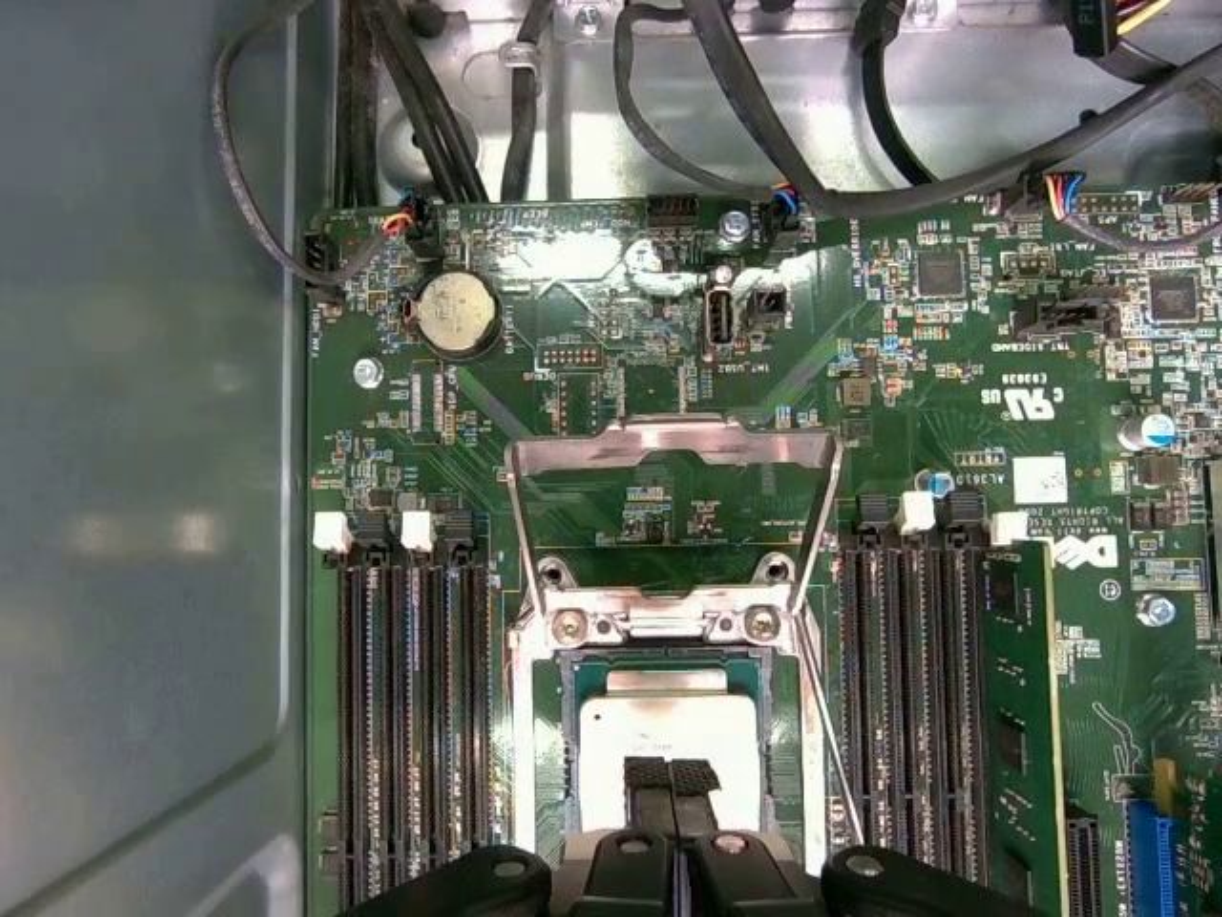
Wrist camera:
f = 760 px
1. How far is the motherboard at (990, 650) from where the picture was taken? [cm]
17.7
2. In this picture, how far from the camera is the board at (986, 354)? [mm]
190
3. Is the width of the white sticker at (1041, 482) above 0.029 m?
nope
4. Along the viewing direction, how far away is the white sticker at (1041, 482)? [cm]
18.7
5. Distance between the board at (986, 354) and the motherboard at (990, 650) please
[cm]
7.3
